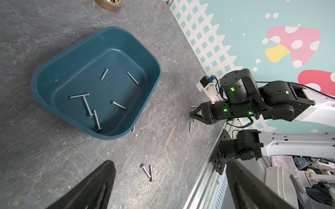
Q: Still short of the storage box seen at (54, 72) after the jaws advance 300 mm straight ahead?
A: Nope
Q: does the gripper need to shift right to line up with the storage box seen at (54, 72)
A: Nope
